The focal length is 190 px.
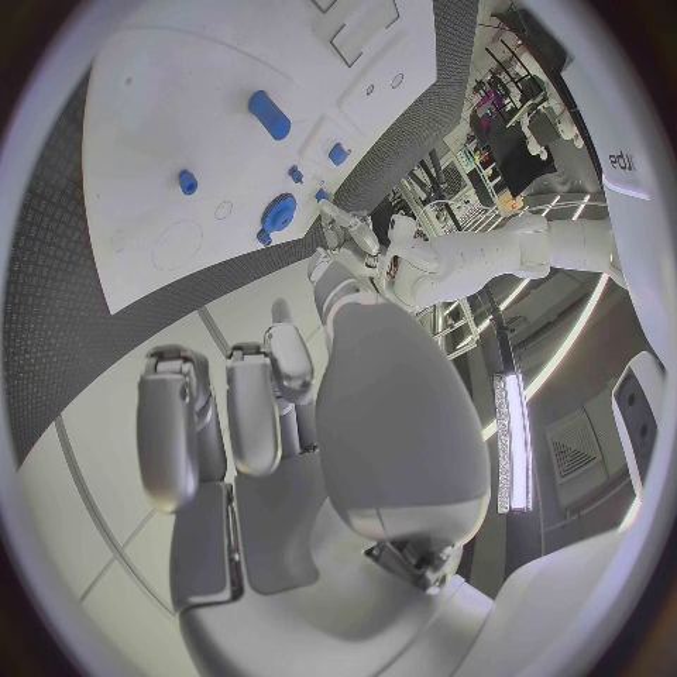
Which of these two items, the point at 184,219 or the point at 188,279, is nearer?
the point at 184,219

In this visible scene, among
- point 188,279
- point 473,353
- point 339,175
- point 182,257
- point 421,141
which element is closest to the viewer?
point 182,257

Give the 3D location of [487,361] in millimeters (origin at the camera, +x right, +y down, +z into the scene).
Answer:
(2252, 266, 2214)

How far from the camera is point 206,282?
10.76 inches

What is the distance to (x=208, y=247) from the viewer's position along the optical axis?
21.1 cm

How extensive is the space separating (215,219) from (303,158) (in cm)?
13.1

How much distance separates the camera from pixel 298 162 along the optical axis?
0.686ft

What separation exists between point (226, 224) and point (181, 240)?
6.3 cm

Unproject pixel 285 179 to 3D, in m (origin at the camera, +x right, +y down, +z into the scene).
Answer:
(-0.064, -0.175, 0.222)

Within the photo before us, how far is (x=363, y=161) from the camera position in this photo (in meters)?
0.315

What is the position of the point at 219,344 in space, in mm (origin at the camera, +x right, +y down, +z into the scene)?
(-638, 27, 968)

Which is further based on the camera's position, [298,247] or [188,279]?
[298,247]

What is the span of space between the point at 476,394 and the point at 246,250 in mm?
2990

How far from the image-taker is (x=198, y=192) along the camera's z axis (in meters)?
0.135

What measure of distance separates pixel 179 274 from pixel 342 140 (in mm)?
267

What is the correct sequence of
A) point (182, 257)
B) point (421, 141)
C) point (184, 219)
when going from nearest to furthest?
point (184, 219) → point (182, 257) → point (421, 141)

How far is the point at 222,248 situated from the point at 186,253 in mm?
60

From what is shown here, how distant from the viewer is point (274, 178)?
0.205 m

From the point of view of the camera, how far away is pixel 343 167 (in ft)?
0.928

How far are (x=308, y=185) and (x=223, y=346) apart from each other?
94.0 cm

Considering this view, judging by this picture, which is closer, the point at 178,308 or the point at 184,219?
the point at 184,219

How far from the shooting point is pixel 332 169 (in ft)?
0.893

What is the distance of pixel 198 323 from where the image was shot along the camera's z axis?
0.909 meters
